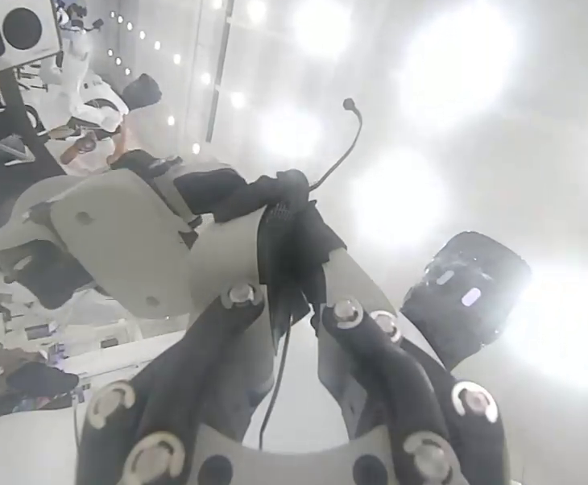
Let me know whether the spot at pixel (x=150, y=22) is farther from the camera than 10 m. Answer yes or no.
no
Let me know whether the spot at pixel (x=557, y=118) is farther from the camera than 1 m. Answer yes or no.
yes
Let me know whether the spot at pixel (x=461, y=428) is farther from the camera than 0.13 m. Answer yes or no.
no
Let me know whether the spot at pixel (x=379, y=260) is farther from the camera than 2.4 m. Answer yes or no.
yes
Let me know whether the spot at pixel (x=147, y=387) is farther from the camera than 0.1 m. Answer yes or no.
no
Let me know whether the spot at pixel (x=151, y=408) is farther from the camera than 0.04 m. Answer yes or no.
yes
